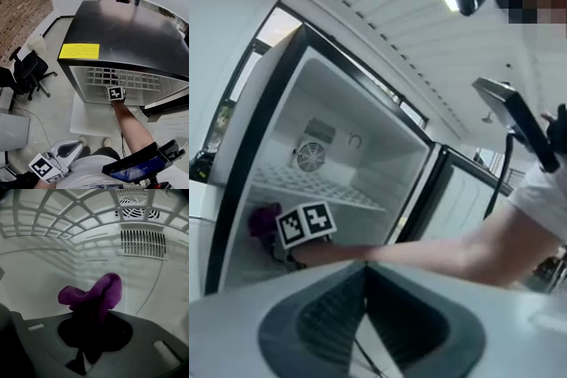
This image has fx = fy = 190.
Between the cloth @ (262, 221) and the point at (233, 198), the object deeper in the scene is the cloth @ (262, 221).
Relative to the camera, the point at (236, 244) sits at a depth of 38 centimeters.
Comparing the point at (431, 21) with the point at (383, 230), the object at greater depth is the point at (431, 21).
